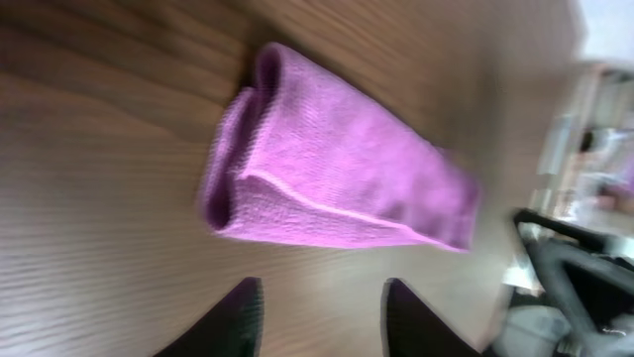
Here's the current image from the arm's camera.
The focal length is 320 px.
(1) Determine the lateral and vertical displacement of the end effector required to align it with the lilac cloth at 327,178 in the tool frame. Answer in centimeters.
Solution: 0.6 right; 2.0 down
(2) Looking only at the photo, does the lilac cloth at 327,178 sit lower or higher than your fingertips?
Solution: higher
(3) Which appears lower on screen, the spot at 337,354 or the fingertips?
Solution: the spot at 337,354
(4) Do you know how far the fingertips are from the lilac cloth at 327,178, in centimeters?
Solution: 12.1
